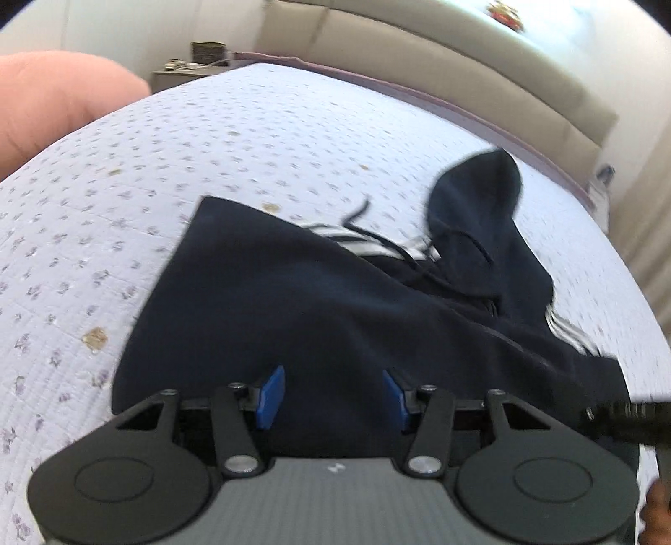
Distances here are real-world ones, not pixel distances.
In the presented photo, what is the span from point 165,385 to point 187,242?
0.332 ft

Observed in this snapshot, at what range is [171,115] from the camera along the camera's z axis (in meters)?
0.41

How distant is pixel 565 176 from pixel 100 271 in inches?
73.72

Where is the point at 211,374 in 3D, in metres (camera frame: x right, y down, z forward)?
(-0.068, 0.042, 0.152)

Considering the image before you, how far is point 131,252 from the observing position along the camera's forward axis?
218 millimetres

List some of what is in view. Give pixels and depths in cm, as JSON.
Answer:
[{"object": "floral-print bed", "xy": [175, 167], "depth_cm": 31.1}]

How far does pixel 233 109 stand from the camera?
0.49 meters

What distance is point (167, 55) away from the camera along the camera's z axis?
1.07 m

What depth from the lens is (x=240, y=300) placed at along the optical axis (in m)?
0.18

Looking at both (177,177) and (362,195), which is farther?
(362,195)

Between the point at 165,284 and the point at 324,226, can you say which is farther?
the point at 324,226

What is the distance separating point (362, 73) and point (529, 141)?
907 mm

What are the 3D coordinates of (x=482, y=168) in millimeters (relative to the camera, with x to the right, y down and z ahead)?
(231, -204, 443)

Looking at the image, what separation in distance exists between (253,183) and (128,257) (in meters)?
0.17

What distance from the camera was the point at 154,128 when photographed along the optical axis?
364 mm

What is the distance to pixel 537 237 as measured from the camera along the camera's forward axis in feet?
1.81

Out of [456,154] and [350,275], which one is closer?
[350,275]

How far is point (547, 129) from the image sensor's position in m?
1.21
